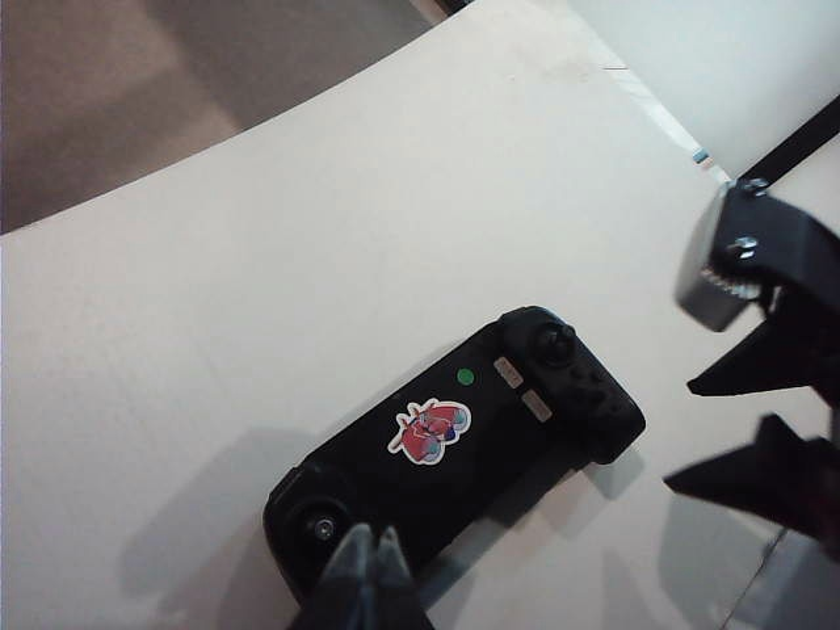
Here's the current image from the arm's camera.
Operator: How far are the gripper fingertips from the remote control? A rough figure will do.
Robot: Around 9 in.
